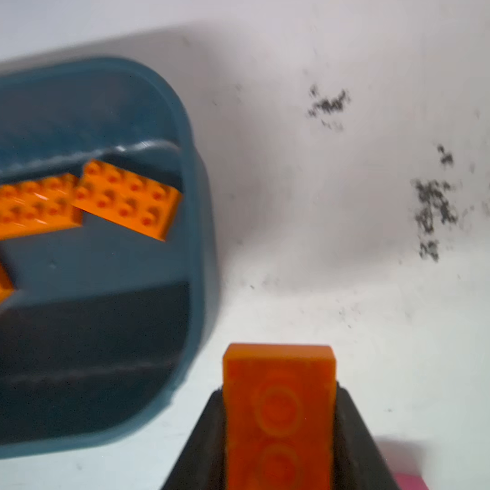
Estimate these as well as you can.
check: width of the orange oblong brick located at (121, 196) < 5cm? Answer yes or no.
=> yes
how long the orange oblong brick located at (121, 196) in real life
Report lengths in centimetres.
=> around 6.7cm
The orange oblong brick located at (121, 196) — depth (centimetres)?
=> I'd estimate 19.4cm.
